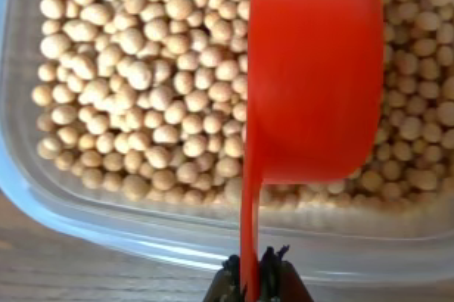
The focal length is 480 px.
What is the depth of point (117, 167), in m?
0.148
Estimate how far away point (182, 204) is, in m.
0.144
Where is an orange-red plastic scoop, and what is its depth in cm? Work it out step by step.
Pixel: (314, 28)
Edge pixels: (246, 121), (376, 126)
Apparent span = sqrt((376 - 246)^2 + (126 - 121)^2) = 130 px
Actual span: about 2.9 cm
Depth = focal length * actual span / apparent span = 480 * 2.9 / 130 = 10.7 cm
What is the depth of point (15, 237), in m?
0.212
